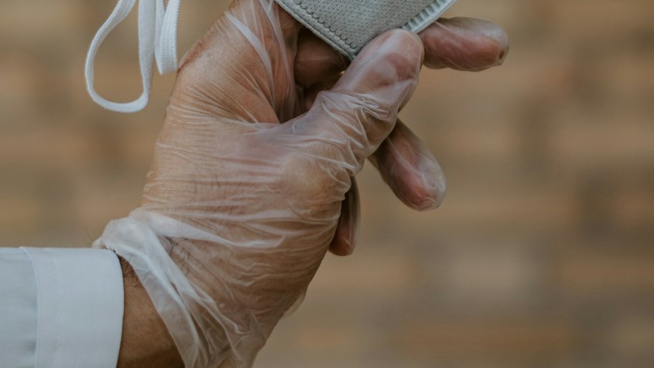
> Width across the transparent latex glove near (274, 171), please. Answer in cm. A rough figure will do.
9
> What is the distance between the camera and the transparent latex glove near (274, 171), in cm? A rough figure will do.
56
